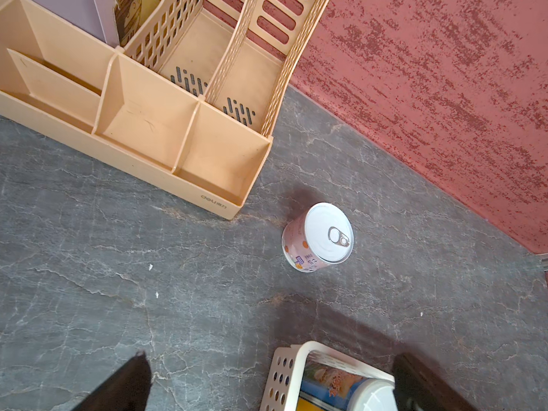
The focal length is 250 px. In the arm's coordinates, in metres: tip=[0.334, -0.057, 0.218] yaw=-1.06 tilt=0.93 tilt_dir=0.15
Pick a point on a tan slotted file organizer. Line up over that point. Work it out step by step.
Tan slotted file organizer: at (167, 107)
Going straight down, the gripper lands at: (187, 343)
Gap right in the image ≈ -0.056 m
Gap up in the image ≈ 0.218 m
Image right, in the arm's axes = (cos(yaw), sin(yaw)) = (cos(-1.06), sin(-1.06)) = (0.489, -0.872)
Image up, in the arm's axes = (-sin(yaw), cos(yaw)) = (0.872, 0.489)
Move = gap right × image right + gap up × image up = -0.056 × (0.489, -0.872) + 0.218 × (0.872, 0.489) = (0.163, 0.155) m
Target = tip + move = (0.334, -0.057) + (0.163, 0.155) = (0.497, 0.098) m
Distance to move = √(0.163² + 0.155²) = 0.225 m
Lined up to begin with (within 0.02 m)? 0.225 ≥ 0.02, so no
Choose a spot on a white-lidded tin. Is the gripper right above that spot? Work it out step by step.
White-lidded tin: at (317, 237)
Going straight down, the gripper lands at: (187, 343)
Gap right in the image ≈ 0.132 m
Gap up in the image ≈ 0.113 m
Image right, in the arm's axes = (cos(yaw), sin(yaw)) = (cos(-1.06), sin(-1.06)) = (0.489, -0.872)
Image up, in the arm's axes = (-sin(yaw), cos(yaw)) = (0.872, 0.489)
Move = gap right × image right + gap up × image up = 0.132 × (0.489, -0.872) + 0.113 × (0.872, 0.489) = (0.163, -0.060) m
Target = tip + move = (0.334, -0.057) + (0.163, -0.060) = (0.497, -0.117) m
Distance to move = √(0.163² + (-0.060)²) = 0.174 m
Lined up (within 0.02 m)? 0.174 ≥ 0.02, so no
